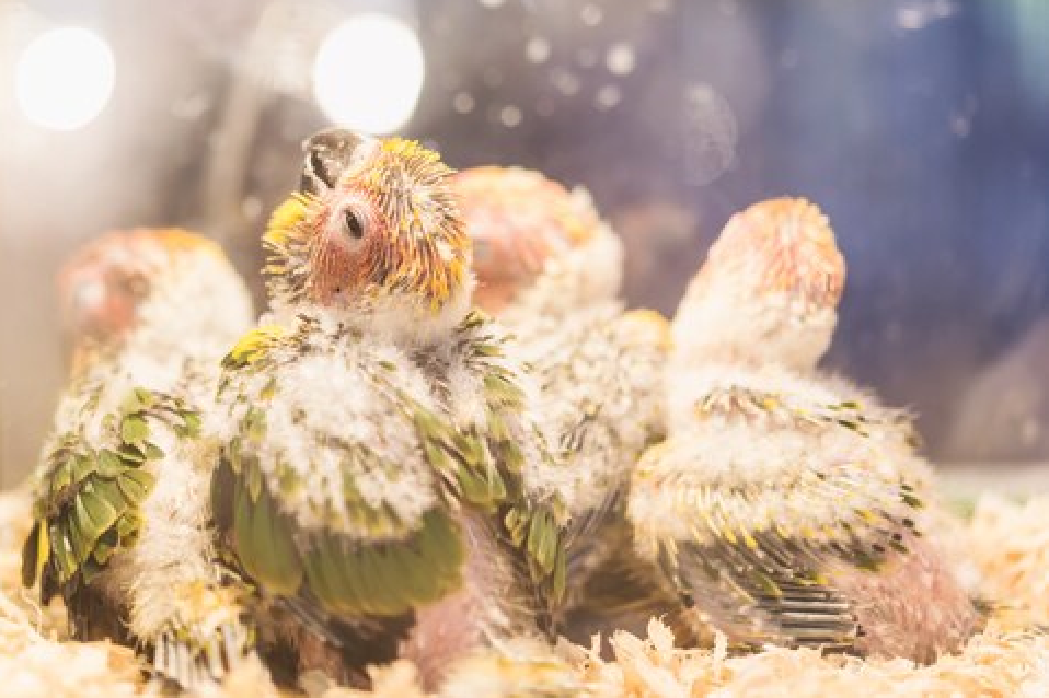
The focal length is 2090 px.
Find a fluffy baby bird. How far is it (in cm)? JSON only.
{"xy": [382, 425], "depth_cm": 44.5}
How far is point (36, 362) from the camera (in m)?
0.49
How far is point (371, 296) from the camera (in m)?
0.45
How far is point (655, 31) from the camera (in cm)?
49.3
